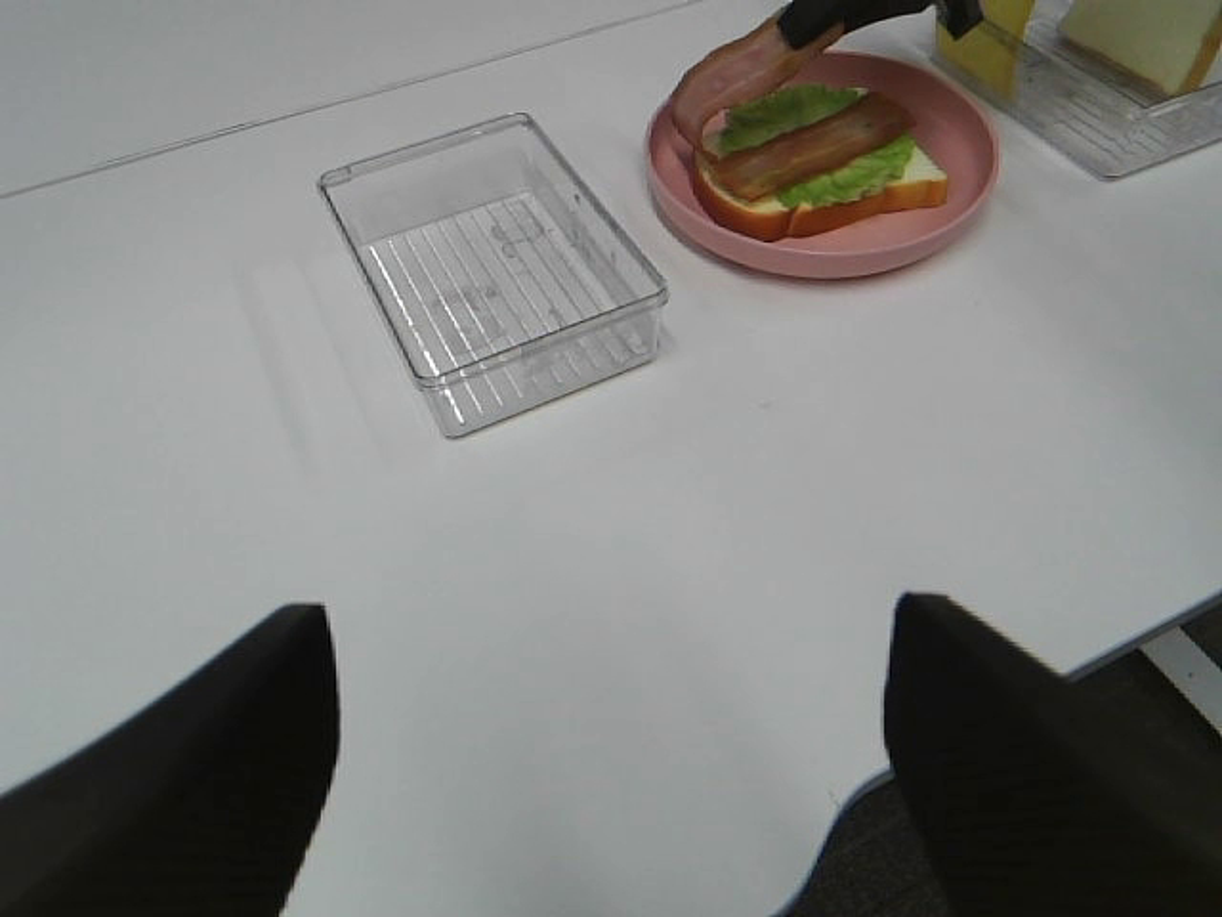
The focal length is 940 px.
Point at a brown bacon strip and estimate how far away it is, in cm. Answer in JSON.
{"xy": [871, 123], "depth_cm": 56.1}
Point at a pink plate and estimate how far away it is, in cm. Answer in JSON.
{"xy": [951, 128], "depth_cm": 59.0}
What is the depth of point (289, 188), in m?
0.619
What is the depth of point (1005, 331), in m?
0.502
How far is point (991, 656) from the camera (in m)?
0.099
